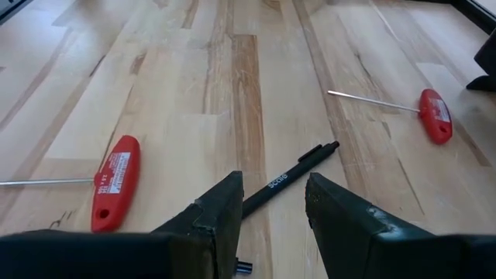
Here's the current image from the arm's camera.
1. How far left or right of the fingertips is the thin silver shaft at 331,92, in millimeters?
80 mm to the right or so.
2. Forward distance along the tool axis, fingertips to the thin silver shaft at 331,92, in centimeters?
18.7 cm.
